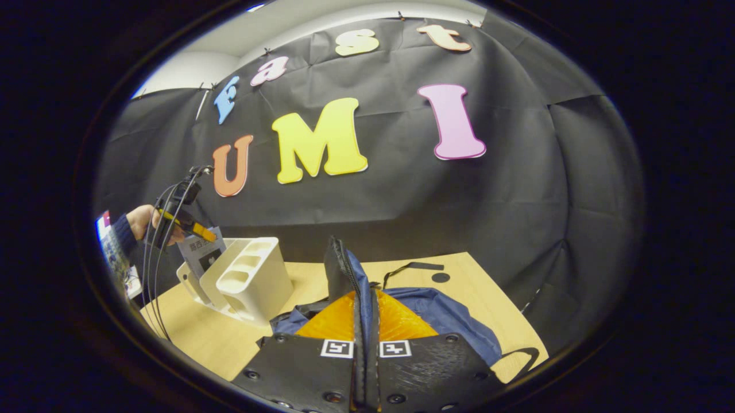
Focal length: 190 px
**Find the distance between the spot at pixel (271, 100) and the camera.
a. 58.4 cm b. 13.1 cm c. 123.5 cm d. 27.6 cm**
a.

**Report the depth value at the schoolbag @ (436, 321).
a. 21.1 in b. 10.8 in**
b.

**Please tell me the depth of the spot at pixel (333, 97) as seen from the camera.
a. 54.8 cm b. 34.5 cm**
a.

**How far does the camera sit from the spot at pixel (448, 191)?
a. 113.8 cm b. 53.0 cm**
b.

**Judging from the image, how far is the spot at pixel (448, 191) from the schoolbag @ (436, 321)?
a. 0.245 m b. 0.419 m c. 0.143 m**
b.

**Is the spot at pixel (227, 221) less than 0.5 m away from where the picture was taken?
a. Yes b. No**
b.

